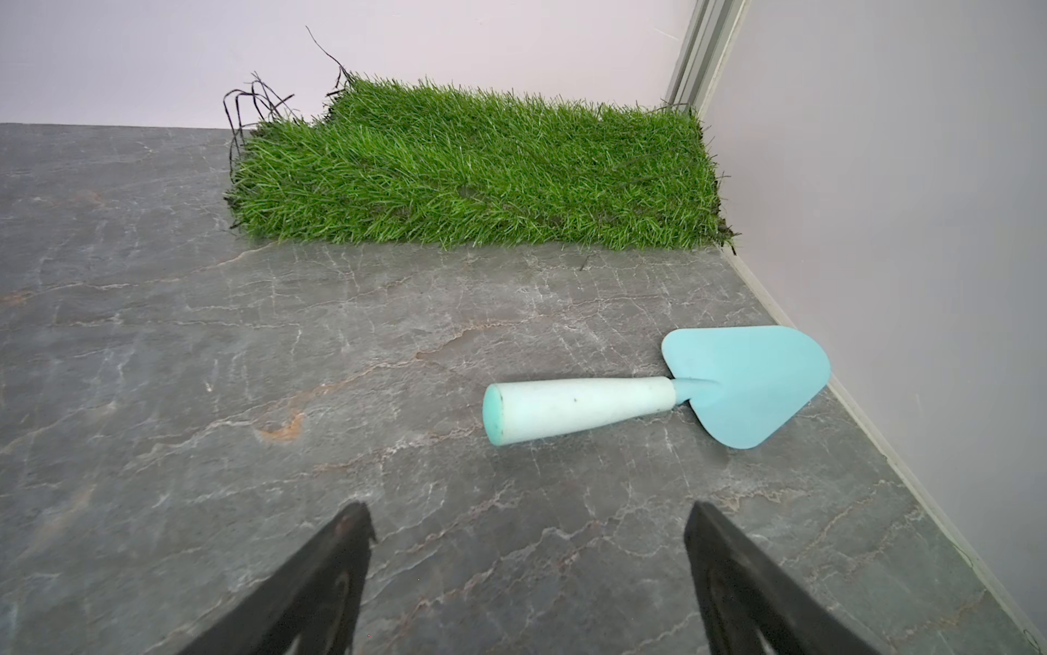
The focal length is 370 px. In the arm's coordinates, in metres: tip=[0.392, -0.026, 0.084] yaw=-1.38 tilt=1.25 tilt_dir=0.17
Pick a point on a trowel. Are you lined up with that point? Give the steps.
Trowel: at (651, 398)
Going straight down, the gripper lands at: (512, 589)
Offset right in the image ≈ 0.069 m
Offset up in the image ≈ 0.077 m
Image right, in the arm's axes = (cos(yaw), sin(yaw)) = (cos(-1.38), sin(-1.38)) = (0.190, -0.982)
Image up, in the arm's axes = (-sin(yaw), cos(yaw)) = (0.982, 0.190)
Move = offset right * image right + offset up * image up = 0.069 * (0.190, -0.982) + 0.077 * (0.982, 0.190) = (0.089, -0.053) m
New position = tip + move = (0.392, -0.026) + (0.089, -0.053) = (0.481, -0.079) m
Length of the move = sqrt(0.089^2 + (-0.053)^2) = 0.104 m
Lined up (within 0.02 m)? 0.104 >= 0.02, so no
